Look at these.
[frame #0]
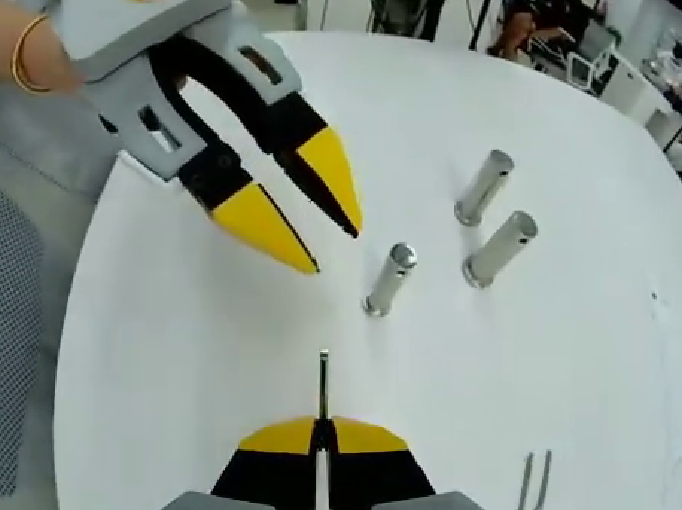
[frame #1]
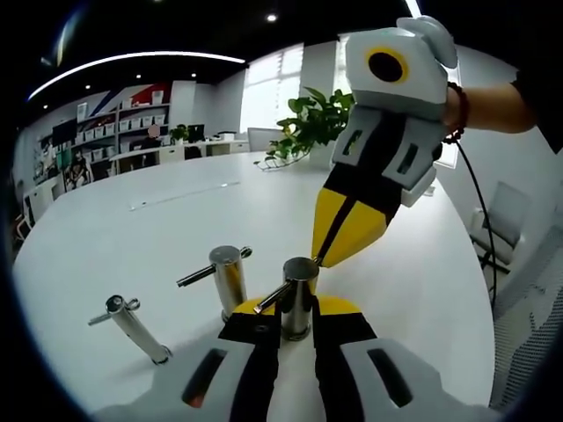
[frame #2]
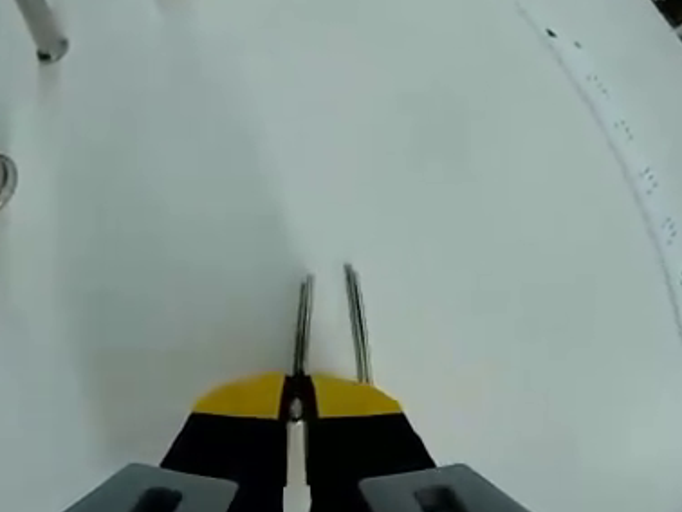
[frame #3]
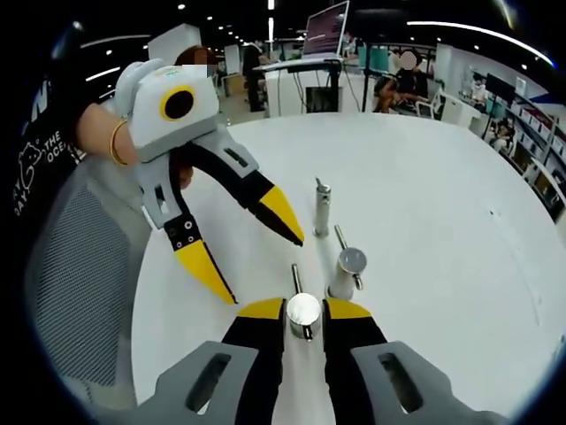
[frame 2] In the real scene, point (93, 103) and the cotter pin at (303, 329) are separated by 132 mm, point to point.
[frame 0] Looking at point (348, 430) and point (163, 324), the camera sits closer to point (348, 430).
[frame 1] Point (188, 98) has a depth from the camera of 4075 mm.
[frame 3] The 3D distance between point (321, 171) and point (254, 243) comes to 160 mm.
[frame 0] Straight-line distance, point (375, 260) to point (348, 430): 131 mm.
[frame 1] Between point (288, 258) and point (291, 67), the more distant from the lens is point (291, 67).
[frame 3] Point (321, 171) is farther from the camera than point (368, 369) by 252 mm.
